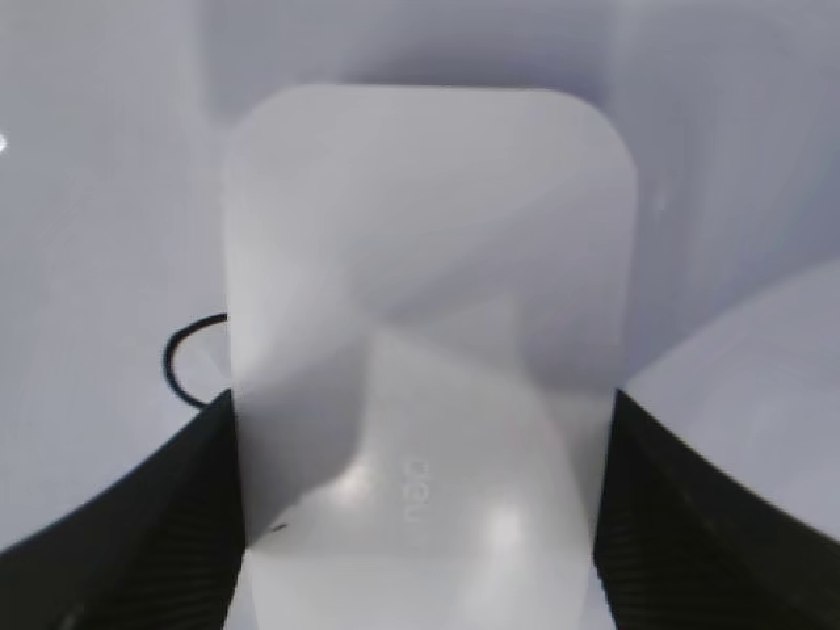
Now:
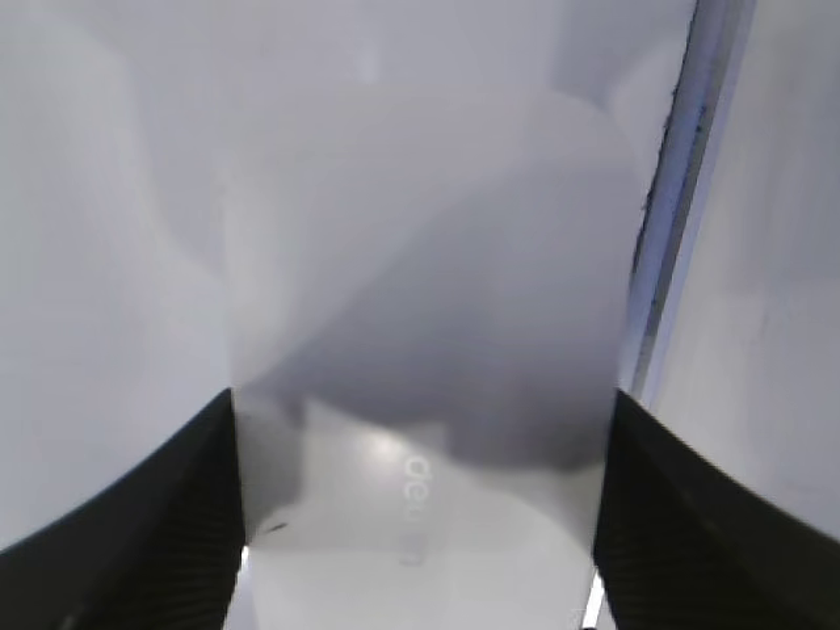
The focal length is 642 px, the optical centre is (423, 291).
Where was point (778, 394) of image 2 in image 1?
out of view
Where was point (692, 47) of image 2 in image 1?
out of view
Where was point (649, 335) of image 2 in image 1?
out of view
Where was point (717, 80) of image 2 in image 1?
out of view
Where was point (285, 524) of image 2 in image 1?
moved
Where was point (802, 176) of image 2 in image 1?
out of view
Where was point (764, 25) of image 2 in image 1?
out of view
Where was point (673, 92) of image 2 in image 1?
out of view
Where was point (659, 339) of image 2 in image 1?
out of view
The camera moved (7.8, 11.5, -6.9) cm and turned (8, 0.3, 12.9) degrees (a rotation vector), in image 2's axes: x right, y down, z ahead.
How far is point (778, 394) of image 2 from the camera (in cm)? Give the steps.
Match in image 1: out of view, so can't triangulate
Estimated depth ≈ 25.0 cm
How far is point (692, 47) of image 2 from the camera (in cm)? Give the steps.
Match in image 1: out of view, so can't triangulate
Estimated depth ≈ 21.0 cm
